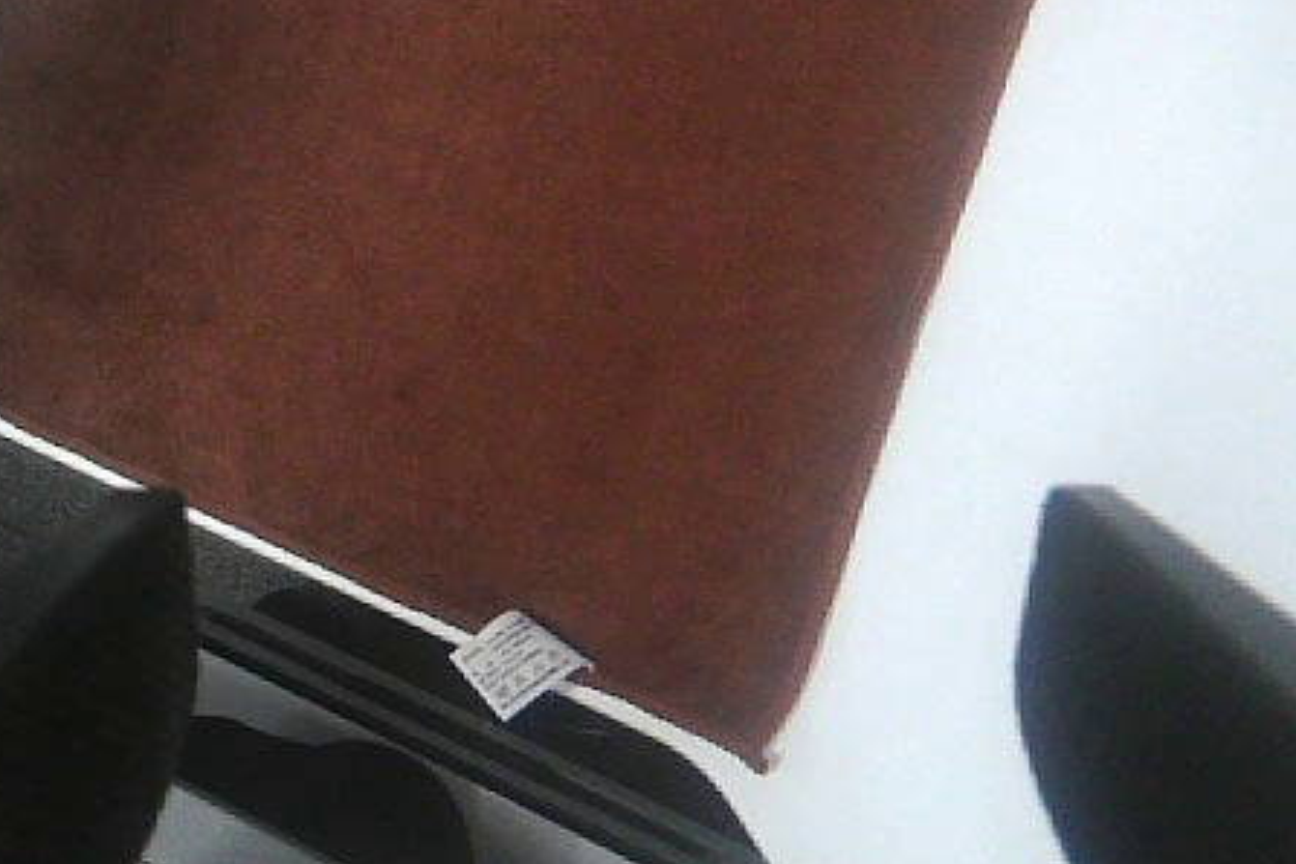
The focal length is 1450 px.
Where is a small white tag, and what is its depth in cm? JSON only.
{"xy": [517, 659], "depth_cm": 42.1}
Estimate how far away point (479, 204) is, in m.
0.462
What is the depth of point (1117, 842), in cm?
10.3
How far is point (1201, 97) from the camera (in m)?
0.417
